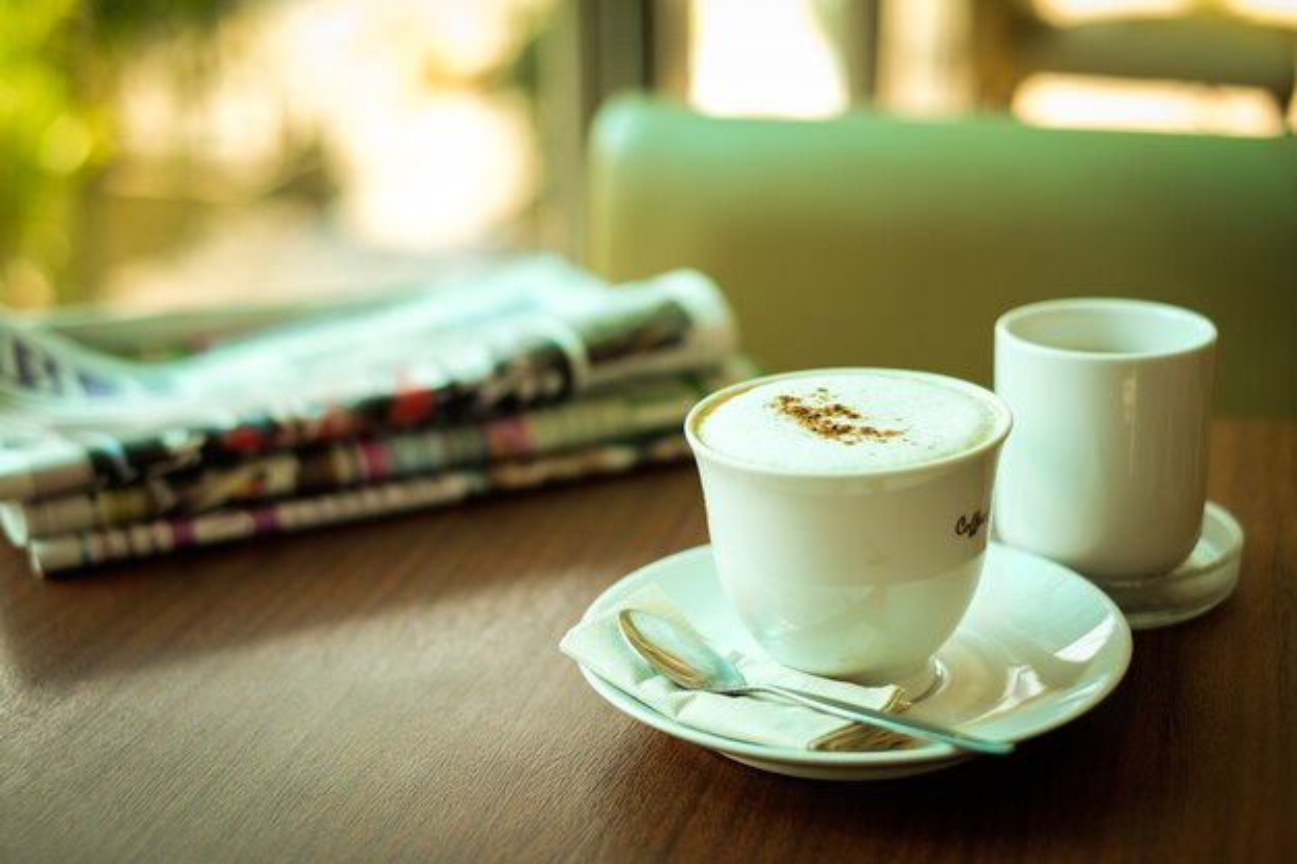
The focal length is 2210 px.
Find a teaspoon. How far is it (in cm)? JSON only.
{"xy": [730, 680], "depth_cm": 62.8}
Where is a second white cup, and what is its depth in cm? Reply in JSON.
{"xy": [1105, 434], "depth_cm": 67.2}
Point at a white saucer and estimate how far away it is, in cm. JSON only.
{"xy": [987, 659], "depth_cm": 64.5}
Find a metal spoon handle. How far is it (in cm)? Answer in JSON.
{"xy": [883, 720], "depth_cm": 58.3}
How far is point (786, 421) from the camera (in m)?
0.62
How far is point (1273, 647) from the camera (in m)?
0.67
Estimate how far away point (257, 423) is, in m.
0.79
